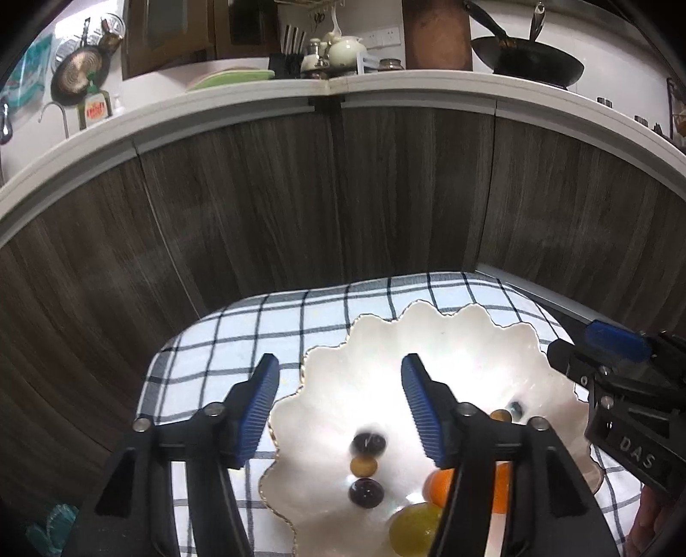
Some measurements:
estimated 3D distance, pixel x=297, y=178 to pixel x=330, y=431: 51.5 centimetres
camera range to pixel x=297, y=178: 54.9 centimetres
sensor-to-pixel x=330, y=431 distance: 21.4 centimetres
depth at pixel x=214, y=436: 6.5 centimetres
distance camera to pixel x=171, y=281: 40.4 centimetres
